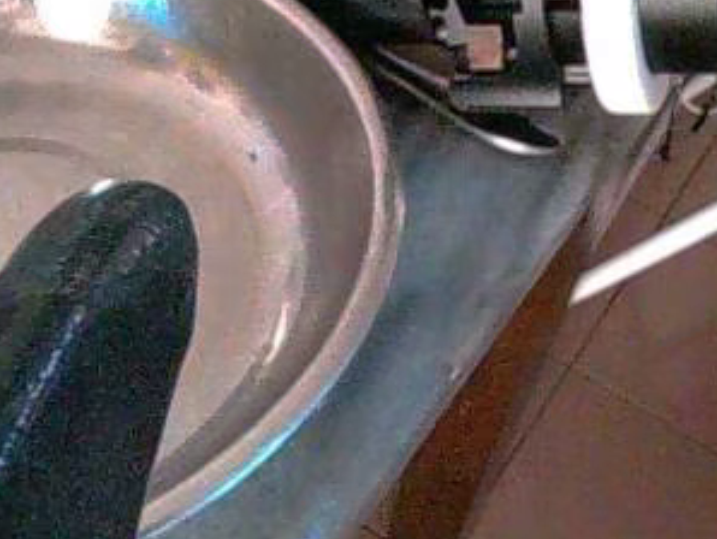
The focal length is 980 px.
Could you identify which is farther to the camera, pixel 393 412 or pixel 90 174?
pixel 90 174

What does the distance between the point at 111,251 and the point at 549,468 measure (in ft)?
3.10

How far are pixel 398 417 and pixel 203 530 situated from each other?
41mm

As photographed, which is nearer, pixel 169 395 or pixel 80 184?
pixel 169 395

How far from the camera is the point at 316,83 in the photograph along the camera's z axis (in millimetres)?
216

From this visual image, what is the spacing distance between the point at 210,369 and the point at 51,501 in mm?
122

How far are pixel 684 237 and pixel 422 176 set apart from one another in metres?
0.65

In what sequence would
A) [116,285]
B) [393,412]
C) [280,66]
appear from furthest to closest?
[280,66], [393,412], [116,285]

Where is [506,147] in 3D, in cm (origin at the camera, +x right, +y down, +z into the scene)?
(3.6, -3.0, 23.7)

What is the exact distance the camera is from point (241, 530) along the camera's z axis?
0.18m

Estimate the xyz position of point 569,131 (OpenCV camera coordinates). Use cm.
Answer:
(5.3, -3.5, 24.4)

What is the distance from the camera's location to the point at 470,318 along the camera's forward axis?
206mm

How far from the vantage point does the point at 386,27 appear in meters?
0.23

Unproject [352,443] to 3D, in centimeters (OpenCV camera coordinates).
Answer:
(-0.1, 3.3, 18.9)

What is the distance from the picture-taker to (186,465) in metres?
0.17

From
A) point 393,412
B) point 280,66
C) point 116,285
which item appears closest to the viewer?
point 116,285

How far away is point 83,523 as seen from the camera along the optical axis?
0.08 metres

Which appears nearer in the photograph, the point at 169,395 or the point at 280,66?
the point at 169,395

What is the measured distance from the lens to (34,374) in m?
0.07

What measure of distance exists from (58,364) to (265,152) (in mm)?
155

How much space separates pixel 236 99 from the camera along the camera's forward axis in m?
0.23

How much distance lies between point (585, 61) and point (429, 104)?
4.7 centimetres

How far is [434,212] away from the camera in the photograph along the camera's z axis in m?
0.22
